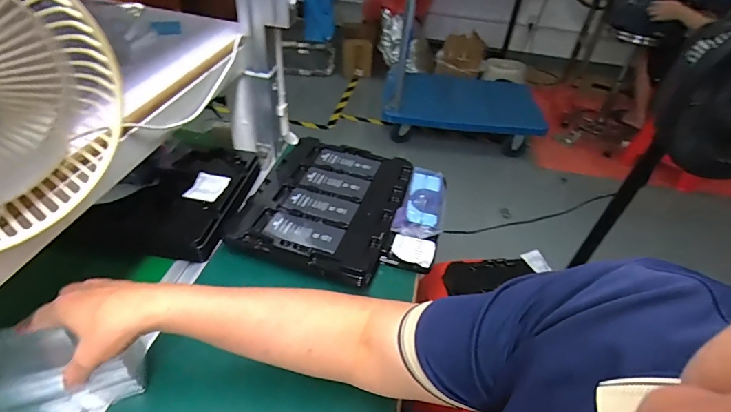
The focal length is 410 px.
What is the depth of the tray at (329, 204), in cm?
65.3
